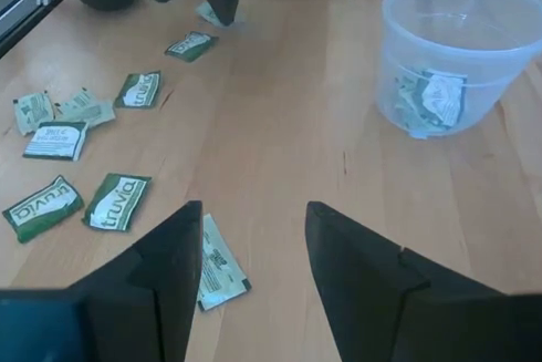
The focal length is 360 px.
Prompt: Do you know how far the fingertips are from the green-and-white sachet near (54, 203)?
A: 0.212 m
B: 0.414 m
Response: A: 0.212 m

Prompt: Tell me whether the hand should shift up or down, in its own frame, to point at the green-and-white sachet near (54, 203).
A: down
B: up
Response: A: down

